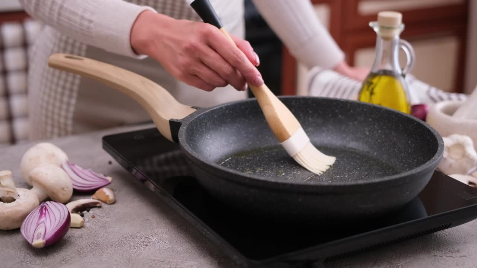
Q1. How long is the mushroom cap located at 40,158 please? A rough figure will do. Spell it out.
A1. Five centimetres

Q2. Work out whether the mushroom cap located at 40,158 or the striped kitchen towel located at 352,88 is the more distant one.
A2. The striped kitchen towel

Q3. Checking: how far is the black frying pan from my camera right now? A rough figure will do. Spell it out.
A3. Seventy-eight centimetres

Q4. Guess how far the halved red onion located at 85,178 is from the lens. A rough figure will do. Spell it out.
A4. Seventy-nine centimetres

